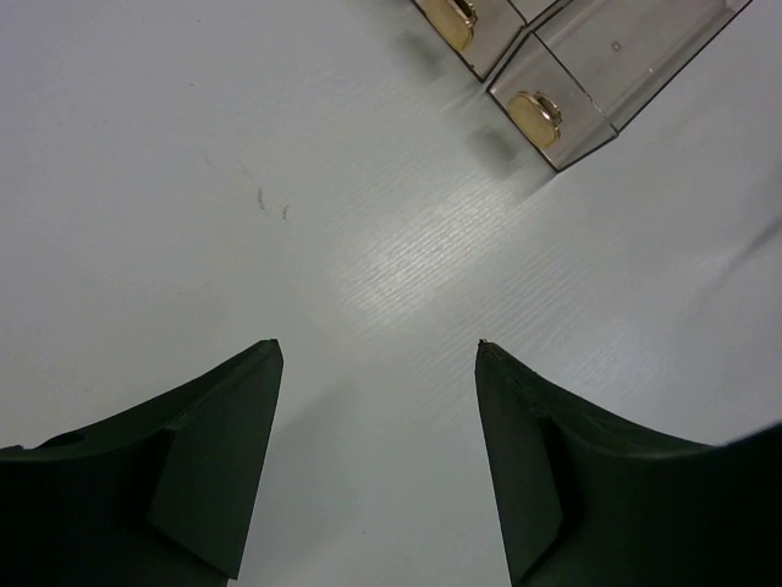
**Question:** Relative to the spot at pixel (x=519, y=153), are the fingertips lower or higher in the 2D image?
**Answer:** lower

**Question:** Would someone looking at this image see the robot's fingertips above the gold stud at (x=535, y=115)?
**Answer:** no

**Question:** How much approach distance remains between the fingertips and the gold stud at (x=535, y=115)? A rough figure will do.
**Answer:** approx. 189 mm

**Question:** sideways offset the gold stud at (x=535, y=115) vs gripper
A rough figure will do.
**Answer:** 94 mm right

